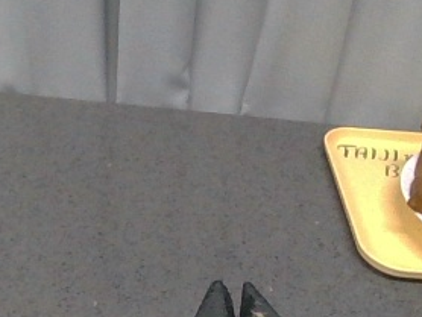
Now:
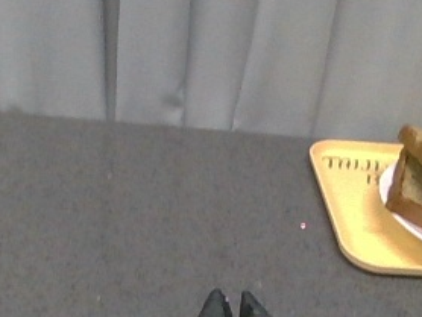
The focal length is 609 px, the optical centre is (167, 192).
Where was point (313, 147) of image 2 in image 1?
[328, 135]
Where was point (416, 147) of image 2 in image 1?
out of view
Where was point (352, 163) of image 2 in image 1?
[370, 152]
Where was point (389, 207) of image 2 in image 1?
[412, 204]
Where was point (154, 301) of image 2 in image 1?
[155, 307]
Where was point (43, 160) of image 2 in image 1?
[38, 146]
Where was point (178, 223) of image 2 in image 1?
[182, 218]
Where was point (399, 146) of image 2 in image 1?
out of view
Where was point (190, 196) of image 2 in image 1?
[195, 188]
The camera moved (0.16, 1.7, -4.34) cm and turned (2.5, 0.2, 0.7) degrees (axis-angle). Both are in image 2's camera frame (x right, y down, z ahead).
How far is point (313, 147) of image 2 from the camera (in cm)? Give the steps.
Match in image 1: (328, 135)
Lens distortion: small
Without the rotation = (328, 135) rotated by (-2.5, -0.2, -0.7) degrees = (325, 160)
Disparity in y = 160 − 147 = 13 px
Pixels from centre = 160 − 192 = -32 px
Depth = (focal length × move down − pixels from centre × move ahead) ÷ disparity = (609 × 1.7 − (-32) × (-4.34)) ÷ 13 = (1035.3 − 138.88) ÷ 13 = 896.42 ÷ 13 = 69.0 cm
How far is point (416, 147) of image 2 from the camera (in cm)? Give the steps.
Match in image 1: out of view, so can't triangulate
Estimated depth ≈ 56.7 cm
